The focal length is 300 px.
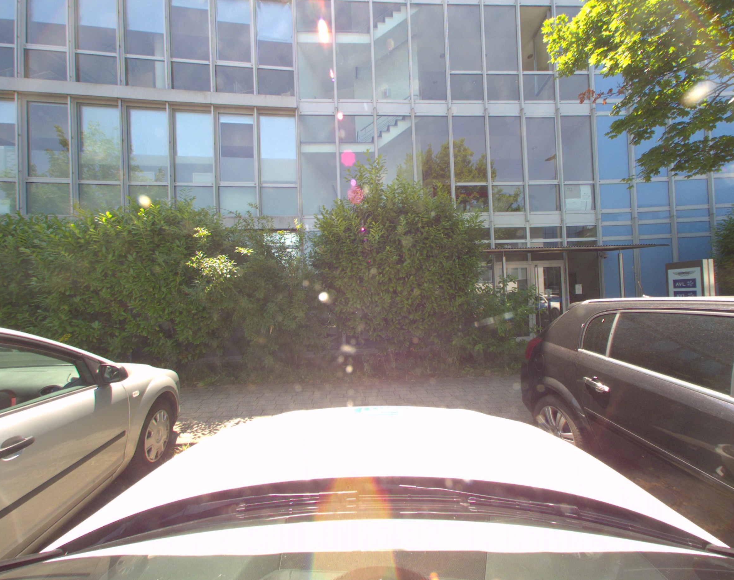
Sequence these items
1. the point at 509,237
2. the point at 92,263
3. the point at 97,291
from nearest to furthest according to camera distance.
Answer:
1. the point at 92,263
2. the point at 97,291
3. the point at 509,237

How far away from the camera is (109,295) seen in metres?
4.87

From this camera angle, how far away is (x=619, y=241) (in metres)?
9.79

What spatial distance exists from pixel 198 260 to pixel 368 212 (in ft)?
9.85

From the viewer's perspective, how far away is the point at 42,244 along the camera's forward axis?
4786mm

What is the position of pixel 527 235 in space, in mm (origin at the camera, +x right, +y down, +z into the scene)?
(5183, -1746, 9709)

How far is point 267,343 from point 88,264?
293cm

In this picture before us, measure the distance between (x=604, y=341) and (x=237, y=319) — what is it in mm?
4882

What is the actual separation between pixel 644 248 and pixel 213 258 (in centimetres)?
1256

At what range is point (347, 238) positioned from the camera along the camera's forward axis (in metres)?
5.55

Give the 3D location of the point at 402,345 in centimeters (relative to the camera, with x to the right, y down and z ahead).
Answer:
(69, 106, 589)

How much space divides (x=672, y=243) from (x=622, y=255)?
1.59 meters

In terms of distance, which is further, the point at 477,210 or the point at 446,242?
the point at 477,210

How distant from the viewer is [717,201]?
31.7 ft

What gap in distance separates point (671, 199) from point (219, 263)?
13.4 m

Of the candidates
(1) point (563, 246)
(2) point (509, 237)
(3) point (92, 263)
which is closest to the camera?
(3) point (92, 263)

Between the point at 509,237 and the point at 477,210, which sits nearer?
the point at 477,210

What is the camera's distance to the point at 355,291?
5.29 meters

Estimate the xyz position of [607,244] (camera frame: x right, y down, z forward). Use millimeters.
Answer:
(7876, -1461, 9791)

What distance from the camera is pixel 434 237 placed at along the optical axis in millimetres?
5267

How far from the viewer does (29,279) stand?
5437 mm

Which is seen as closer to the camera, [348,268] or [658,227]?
[348,268]

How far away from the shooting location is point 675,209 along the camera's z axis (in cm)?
973
